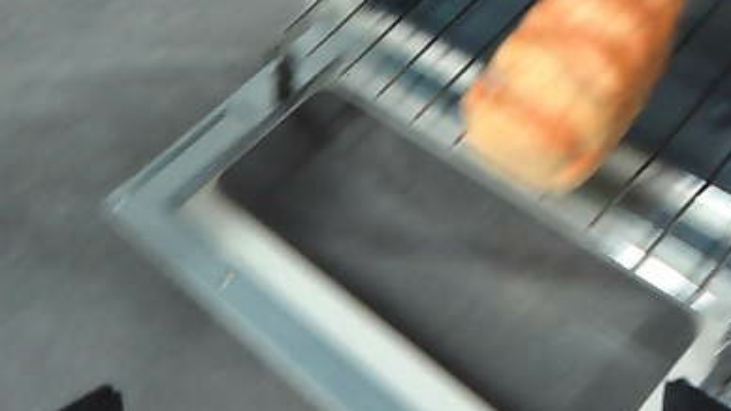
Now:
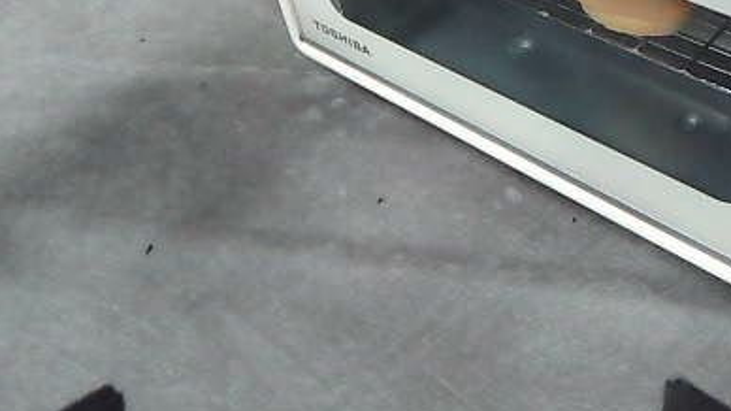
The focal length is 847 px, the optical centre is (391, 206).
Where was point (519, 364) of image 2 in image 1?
[544, 357]
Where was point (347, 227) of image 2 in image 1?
[375, 216]
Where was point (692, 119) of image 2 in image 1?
[725, 117]
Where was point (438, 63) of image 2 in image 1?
[465, 55]
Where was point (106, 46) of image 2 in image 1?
[129, 24]
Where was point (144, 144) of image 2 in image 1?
[171, 128]
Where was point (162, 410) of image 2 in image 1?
[201, 397]
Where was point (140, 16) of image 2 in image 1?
out of view
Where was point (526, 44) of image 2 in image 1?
hidden
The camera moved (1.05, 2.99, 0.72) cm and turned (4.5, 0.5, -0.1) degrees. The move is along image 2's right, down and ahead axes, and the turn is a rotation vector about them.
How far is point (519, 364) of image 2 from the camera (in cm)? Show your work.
Same point in image 1: (544, 357)
Lens distortion: small
Corrected for the turn = (544, 357) rotated by (-4.5, -0.5, 0.1) degrees = (539, 427)
Parallax in y = 427 − 364 = 63 px
Pixels from centre = 427 − 206 = 221 px
Depth = (focal length × move down − pixels from centre × move ahead) ÷ parallax = (847 × 2.99 − 221 × 0.72) ÷ 63 = (2532.53 − 159.12) ÷ 63 = 2373.41 ÷ 63 = 37.7 cm
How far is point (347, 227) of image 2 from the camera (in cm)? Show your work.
Same point in image 1: (375, 216)
Lens distortion: small
Corrected for the turn = (375, 216) rotated by (-4.5, -0.5, 0.1) degrees = (367, 283)
Parallax in y = 283 − 227 = 56 px
Pixels from centre = 283 − 206 = 77 px
Depth = (focal length × move down − pixels from centre × move ahead) ÷ parallax = (847 × 2.99 − 77 × 0.72) ÷ 56 = (2532.53 − 55.44) ÷ 56 = 2477.09 ÷ 56 = 44.2 cm
